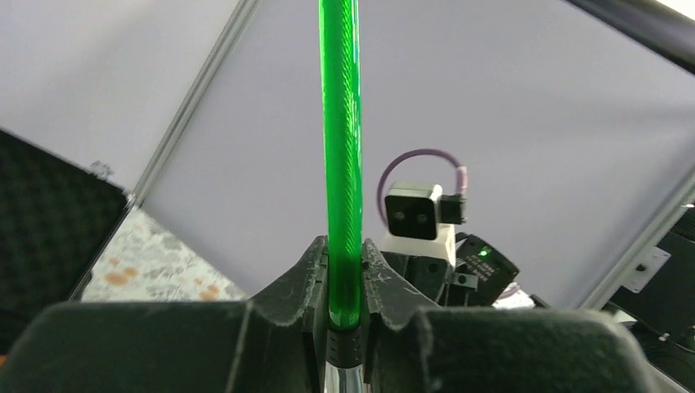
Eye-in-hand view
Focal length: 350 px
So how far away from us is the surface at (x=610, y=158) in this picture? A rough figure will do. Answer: around 29 in
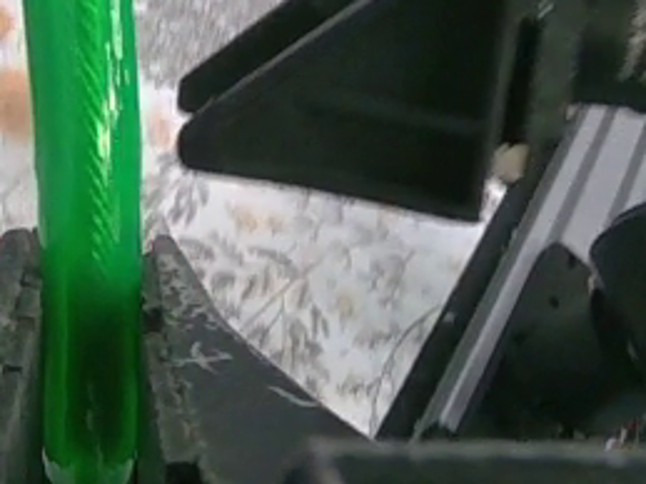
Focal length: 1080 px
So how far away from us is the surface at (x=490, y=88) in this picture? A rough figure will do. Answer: around 11 in
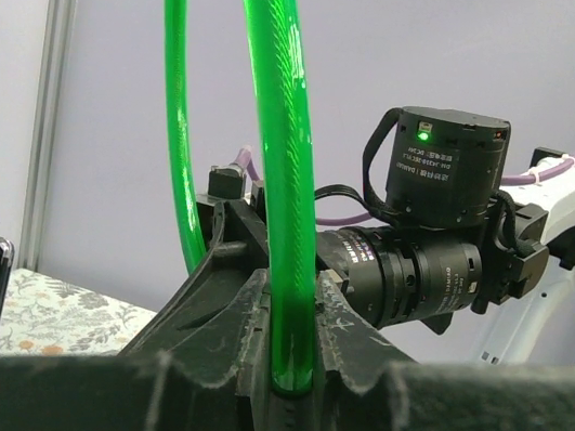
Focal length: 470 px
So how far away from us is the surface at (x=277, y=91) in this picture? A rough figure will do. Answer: around 4 in
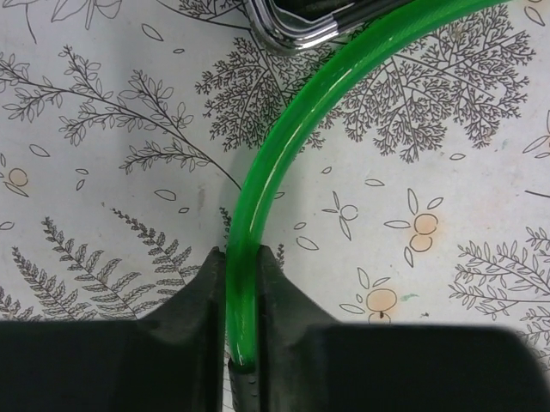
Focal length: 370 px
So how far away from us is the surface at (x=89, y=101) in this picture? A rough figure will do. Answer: around 5 in
